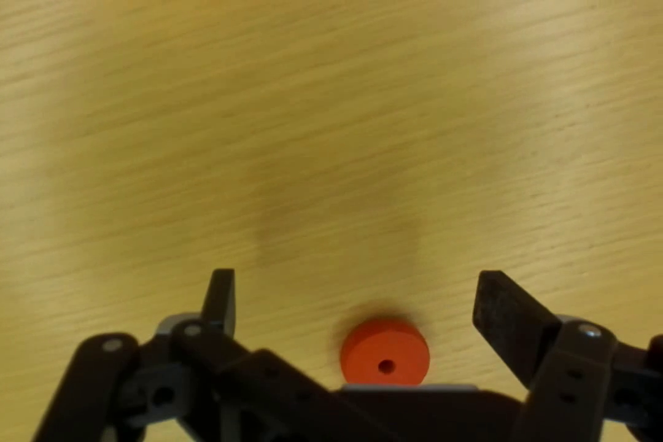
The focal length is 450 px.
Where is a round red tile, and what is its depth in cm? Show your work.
Pixel: (385, 350)
Opposite edges: (341, 351), (428, 352)
Apparent size = sqrt((428 - 341)^2 + (352 - 351)^2) = 87 px
Actual size: about 3.6 cm
Depth = focal length * actual size / apparent size = 450 * 3.6 / 87 = 18.6 cm
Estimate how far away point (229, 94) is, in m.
0.161
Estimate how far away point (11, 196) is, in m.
0.172
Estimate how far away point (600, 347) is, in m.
0.108
